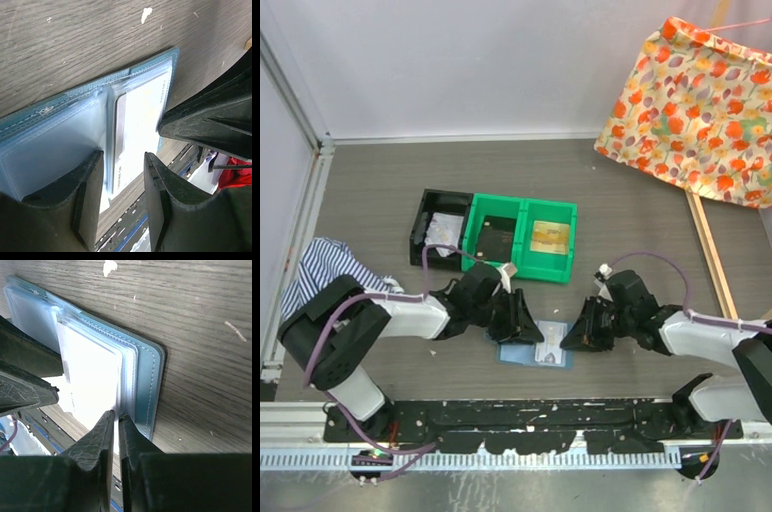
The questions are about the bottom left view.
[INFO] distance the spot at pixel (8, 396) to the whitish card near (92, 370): 2.4 inches.
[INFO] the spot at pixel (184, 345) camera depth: 3.8 inches.
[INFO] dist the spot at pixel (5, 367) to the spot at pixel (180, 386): 4.2 inches.
